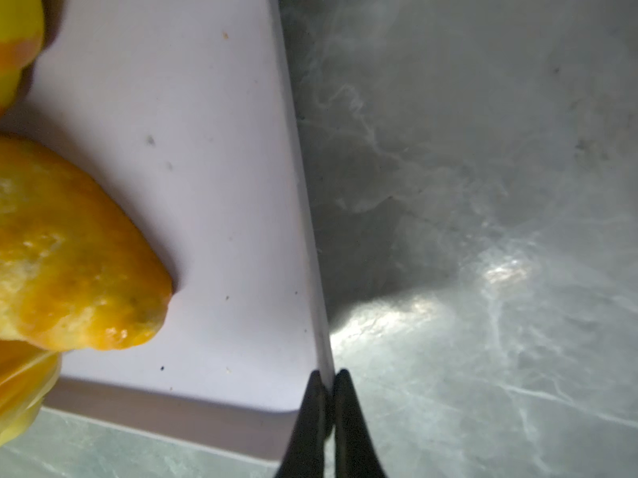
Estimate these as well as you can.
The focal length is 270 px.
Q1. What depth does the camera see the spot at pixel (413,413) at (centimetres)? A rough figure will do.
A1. About 13 centimetres

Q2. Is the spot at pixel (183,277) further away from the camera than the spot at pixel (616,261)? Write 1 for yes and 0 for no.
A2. 1

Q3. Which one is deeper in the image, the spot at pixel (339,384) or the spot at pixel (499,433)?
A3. The spot at pixel (499,433)

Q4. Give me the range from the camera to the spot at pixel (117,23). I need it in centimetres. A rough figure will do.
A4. About 10 centimetres

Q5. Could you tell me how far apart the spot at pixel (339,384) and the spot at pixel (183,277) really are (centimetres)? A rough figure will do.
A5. About 8 centimetres

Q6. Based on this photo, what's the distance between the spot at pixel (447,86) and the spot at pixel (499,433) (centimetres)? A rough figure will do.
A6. About 14 centimetres

